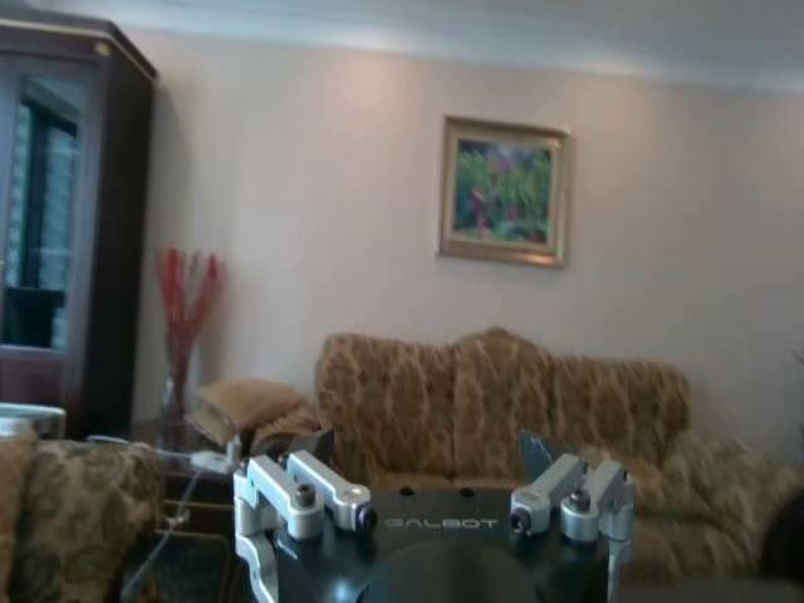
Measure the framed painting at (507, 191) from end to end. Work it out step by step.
Physical size ≈ 77.6 cm
Opposite edges: (442, 188), (567, 195)
Apparent size = sqrt((567 - 442)^2 + (195 - 188)^2) = 125 px
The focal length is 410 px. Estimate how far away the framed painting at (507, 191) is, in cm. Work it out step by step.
Distance from the camera = focal length * physical size / apparent size = 410 * 77.6 / 125 = 254.5 cm
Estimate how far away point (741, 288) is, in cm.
253.9
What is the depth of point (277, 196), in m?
2.493
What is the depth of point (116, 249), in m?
2.204
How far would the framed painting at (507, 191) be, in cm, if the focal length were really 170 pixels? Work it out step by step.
Distance from the camera = focal length * physical size / apparent size = 170 * 77.6 / 125 = 105.5 cm
